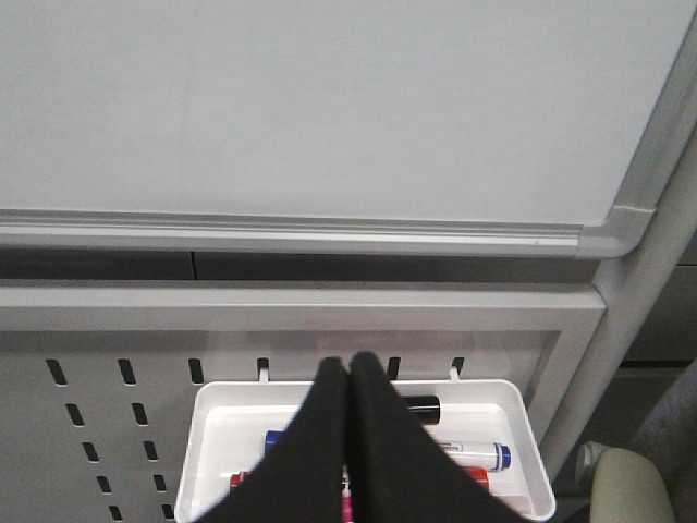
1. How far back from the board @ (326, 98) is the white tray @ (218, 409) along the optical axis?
105mm
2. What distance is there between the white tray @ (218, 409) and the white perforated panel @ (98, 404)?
78mm
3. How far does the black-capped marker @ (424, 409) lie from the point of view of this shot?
331mm
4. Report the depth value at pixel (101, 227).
250mm
